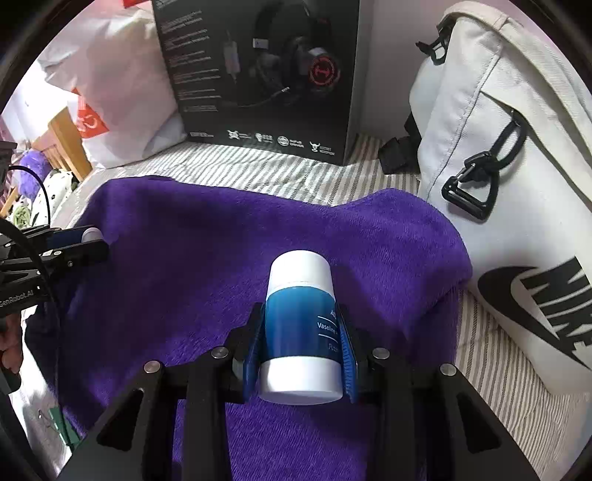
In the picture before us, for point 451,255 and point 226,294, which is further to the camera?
point 226,294

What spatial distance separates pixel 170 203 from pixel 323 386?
171mm

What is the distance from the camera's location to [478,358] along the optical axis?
0.383 feet

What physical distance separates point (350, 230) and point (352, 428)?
12.0 centimetres

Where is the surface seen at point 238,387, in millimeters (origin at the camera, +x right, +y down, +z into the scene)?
(-20, 44, 63)

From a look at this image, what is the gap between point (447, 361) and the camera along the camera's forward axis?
91mm

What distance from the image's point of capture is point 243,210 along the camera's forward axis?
150 millimetres

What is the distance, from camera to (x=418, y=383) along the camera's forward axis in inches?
2.42

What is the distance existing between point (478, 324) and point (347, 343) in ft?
0.425

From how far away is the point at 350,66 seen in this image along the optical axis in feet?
0.424

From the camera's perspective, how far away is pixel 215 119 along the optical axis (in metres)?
0.216

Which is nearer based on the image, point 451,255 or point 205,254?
point 451,255

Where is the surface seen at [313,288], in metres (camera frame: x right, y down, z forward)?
(0.006, 0.017, 0.104)

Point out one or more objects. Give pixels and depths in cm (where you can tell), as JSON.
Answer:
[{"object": "blue-and-white Vaseline stick", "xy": [302, 322], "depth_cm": 9.0}, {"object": "white Nike bag", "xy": [510, 184]}]

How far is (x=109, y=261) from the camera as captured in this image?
0.160m

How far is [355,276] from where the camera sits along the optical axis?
145 millimetres

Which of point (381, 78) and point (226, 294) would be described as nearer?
point (226, 294)

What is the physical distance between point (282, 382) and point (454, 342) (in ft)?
0.304
